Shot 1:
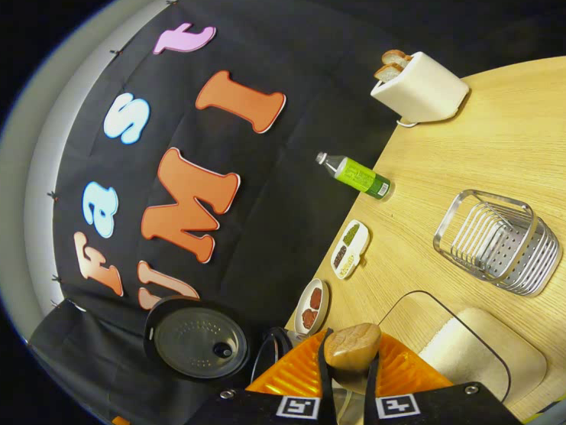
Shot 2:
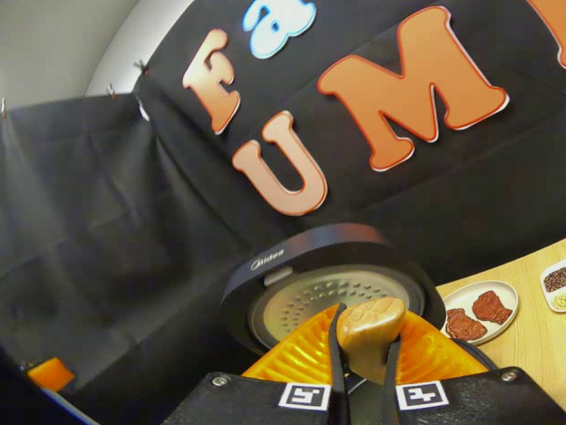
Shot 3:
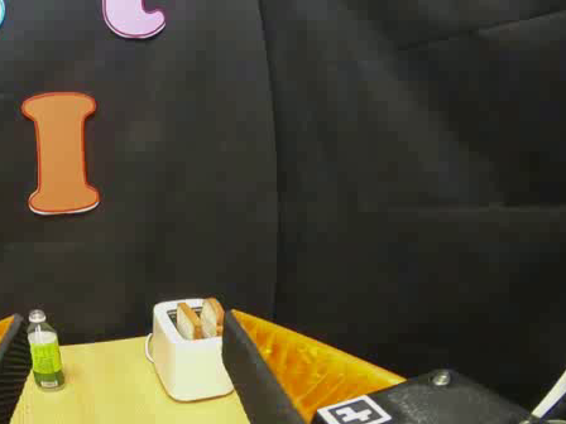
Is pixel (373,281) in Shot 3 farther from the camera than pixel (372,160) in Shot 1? yep
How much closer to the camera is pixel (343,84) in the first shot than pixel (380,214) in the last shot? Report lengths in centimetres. 19.4 cm
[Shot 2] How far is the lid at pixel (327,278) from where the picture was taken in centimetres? around 23.8 cm
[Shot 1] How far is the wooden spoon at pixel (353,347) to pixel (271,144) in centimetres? around 72.8 cm
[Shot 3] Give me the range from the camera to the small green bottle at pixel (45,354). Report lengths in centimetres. around 59.1 cm
